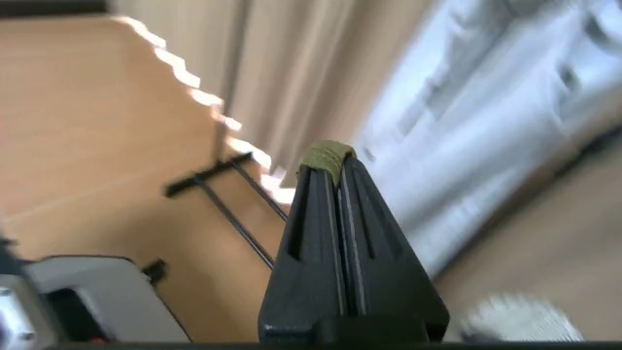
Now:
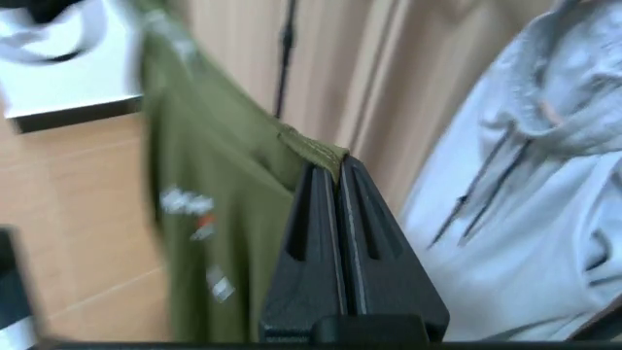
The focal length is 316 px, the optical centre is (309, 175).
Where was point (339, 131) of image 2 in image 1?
[306, 46]
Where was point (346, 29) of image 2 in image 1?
out of view
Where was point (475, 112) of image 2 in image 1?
[451, 13]
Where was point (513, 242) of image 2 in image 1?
[489, 104]
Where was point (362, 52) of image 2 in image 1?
out of view
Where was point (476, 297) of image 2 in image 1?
[450, 159]
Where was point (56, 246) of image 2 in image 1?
out of view
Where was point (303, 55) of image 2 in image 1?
out of view
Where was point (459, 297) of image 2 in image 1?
[431, 167]
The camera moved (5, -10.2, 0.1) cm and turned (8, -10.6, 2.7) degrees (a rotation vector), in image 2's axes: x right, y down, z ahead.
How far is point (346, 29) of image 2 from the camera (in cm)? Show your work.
In image 1: out of view, so can't triangulate
Depth ≈ 70.7 cm
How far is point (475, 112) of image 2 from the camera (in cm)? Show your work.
In image 1: (451, 13)
Lens distortion: small
Without the rotation = (451, 13) rotated by (-8, 10.6, -2.7) degrees = (509, 44)
Disparity in y = 44 - 112 = -68 px
Pixels from centre = 44 - 175 = -131 px
Depth = (focal length * move down - pixels from centre * move ahead) / disparity = (316 * (-10.2) - (-131) * 0.1) / (-68) = (-3223.2 - (-13.1)) / (-68) = -3210.1 / (-68) = 47.2 cm
